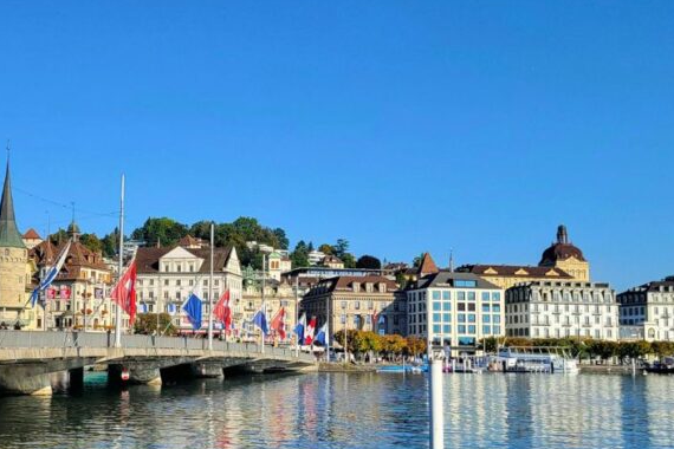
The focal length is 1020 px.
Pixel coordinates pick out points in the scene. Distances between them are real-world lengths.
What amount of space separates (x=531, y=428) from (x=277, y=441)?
52.6 feet

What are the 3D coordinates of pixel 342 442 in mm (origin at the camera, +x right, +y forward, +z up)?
(241, 46139, -9974)

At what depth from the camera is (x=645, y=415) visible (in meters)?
66.9

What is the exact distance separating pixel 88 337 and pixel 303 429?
18237 mm

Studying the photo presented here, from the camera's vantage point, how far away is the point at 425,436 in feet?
162

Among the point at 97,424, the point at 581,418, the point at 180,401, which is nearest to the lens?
the point at 97,424

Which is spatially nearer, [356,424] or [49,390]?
[356,424]

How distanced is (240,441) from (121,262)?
27778 millimetres

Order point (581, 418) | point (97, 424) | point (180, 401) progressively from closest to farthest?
point (97, 424) → point (581, 418) → point (180, 401)

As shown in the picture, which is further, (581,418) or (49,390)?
(49,390)

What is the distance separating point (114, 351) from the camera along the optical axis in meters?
65.5

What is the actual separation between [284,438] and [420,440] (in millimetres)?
6384

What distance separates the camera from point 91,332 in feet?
218

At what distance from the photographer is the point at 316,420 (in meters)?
59.4

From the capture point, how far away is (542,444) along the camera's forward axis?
151 ft

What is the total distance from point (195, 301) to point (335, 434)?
28211mm

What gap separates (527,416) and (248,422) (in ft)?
61.1

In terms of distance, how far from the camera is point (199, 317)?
7522 cm

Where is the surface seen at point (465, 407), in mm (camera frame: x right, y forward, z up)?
(9224, 73065, -13169)

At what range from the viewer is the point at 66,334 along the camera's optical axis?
195 feet

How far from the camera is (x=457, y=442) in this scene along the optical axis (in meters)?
46.3

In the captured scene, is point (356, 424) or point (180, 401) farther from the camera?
point (180, 401)

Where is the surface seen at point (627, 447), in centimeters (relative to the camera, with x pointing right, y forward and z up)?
(1299, 4563, -1000)
